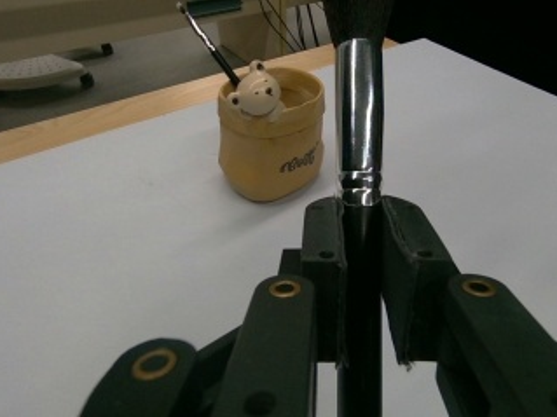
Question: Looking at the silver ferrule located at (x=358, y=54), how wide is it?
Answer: 10 mm

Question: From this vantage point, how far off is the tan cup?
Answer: 268 mm

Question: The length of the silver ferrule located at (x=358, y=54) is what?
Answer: 39 mm

